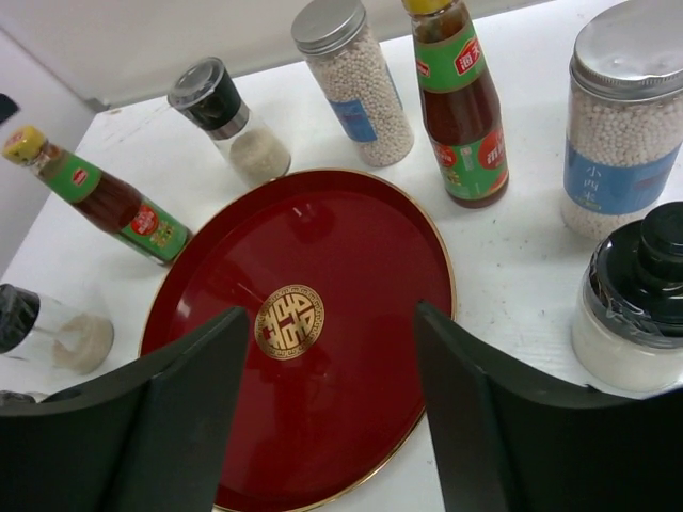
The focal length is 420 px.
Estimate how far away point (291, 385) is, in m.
0.35
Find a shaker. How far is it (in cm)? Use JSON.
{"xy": [46, 333], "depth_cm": 39.6}
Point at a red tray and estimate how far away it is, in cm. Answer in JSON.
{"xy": [328, 255], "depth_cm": 39.2}
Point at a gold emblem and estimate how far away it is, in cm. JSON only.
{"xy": [290, 319], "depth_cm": 37.6}
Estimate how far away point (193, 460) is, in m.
0.10
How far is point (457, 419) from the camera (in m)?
0.09
